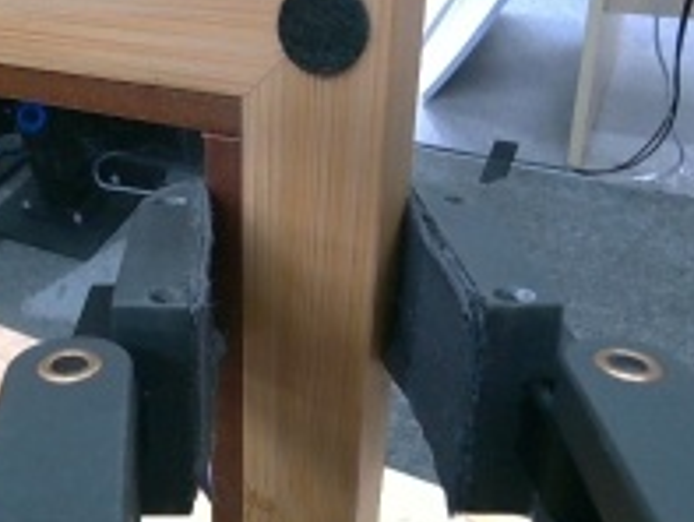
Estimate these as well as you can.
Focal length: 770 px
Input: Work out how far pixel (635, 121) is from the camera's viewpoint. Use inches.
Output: 66.3
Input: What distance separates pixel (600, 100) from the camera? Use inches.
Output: 66.2
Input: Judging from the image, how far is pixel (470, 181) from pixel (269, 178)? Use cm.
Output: 152.3
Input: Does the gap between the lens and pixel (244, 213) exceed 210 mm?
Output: No
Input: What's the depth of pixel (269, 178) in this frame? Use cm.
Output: 8.9
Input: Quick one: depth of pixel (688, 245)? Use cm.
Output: 142.0
